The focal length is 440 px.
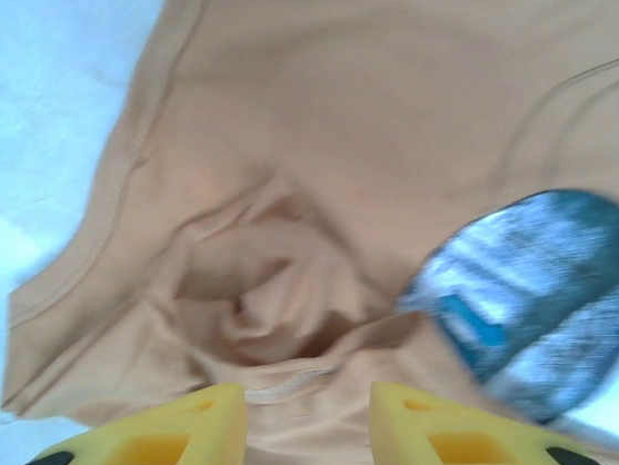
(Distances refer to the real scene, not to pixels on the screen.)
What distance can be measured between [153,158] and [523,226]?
14.8 centimetres

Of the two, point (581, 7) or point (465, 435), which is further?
point (581, 7)

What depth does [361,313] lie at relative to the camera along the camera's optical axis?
175mm

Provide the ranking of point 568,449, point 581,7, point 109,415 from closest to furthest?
point 568,449 < point 581,7 < point 109,415

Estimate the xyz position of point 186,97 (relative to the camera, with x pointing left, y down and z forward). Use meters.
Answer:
(0.048, -0.052, 0.168)

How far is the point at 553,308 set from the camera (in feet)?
0.57

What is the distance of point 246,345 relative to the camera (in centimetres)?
15.7

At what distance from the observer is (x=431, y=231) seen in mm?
173

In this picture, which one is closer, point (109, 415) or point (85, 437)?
point (85, 437)

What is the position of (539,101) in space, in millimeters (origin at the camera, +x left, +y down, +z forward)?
(-86, -49, 165)

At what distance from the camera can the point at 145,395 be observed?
0.588ft

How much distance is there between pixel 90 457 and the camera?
6.1cm

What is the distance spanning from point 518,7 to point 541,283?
10.4 centimetres

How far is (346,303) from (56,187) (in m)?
0.13

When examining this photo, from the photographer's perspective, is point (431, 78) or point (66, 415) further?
point (66, 415)

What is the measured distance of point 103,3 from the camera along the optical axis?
16.4cm

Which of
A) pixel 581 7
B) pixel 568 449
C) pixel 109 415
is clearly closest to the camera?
pixel 568 449

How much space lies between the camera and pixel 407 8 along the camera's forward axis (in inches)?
6.36

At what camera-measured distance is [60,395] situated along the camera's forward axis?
184mm

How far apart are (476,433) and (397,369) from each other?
8.8 cm

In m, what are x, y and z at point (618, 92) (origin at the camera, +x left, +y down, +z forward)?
(-0.115, -0.052, 0.164)

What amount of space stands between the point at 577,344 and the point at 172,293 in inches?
6.54

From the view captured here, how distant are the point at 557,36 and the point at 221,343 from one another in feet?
0.55
